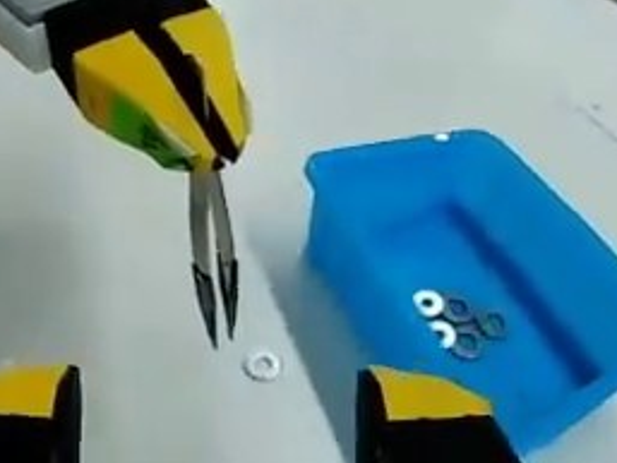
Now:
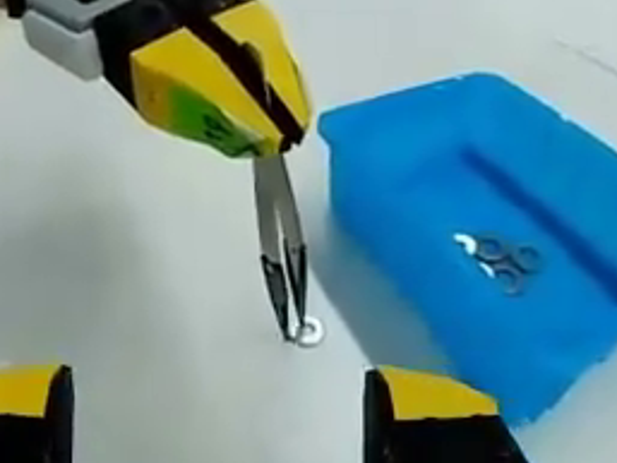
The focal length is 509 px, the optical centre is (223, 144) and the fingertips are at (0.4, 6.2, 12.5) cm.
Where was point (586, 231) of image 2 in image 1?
[556, 306]
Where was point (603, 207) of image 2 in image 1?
[575, 284]
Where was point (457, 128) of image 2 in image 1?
[443, 185]
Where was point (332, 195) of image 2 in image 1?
[309, 239]
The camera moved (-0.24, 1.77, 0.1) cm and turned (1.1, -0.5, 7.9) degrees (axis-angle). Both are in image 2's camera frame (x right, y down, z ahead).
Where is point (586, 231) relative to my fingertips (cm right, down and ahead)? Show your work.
Match in image 1: (556, 306)
Lens distortion: too large to triangulate
Estimated depth ≈ 20.6 cm
Right of the camera ≈ 18.3 cm
Down from the camera ≈ 4.4 cm
From the fingertips = (right, down, depth) − fingertips = (18.3, 4.4, 20.6) − (0.4, 6.2, 12.5) = (17.9, -1.8, 8.1) cm
Between the fingers? no
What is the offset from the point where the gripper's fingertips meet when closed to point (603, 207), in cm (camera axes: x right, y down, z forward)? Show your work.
Match in image 1: (575, 284)
Lens distortion: too large to triangulate
Estimated depth ≈ 19.5 cm
Right of the camera ≈ 18.4 cm
Down from the camera ≈ 3.0 cm
From the fingertips = (right, down, depth) − fingertips = (18.4, 3.0, 19.5) − (0.4, 6.2, 12.5) = (18.0, -3.2, 7.0) cm
Between the fingers? no
